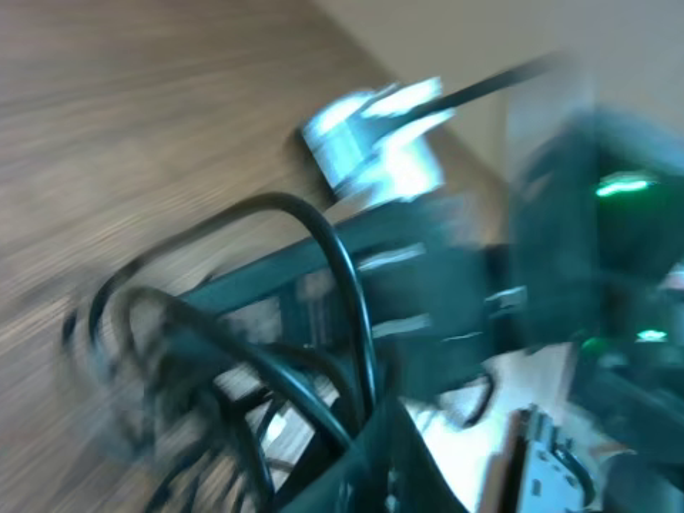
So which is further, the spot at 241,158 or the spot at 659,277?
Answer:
Of the spot at 241,158 and the spot at 659,277, the more distant from the viewpoint is the spot at 241,158.
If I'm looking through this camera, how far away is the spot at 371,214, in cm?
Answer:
The estimated depth of the spot at 371,214 from the camera is 14 cm.
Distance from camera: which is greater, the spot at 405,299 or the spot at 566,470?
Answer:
Between the spot at 405,299 and the spot at 566,470, the one lying at greater depth is the spot at 566,470.
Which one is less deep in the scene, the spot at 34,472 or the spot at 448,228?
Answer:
Between the spot at 34,472 and the spot at 448,228, the one that comes first in depth is the spot at 448,228.
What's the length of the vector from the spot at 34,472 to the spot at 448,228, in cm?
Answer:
Between the spot at 34,472 and the spot at 448,228, the distance is 25 cm.
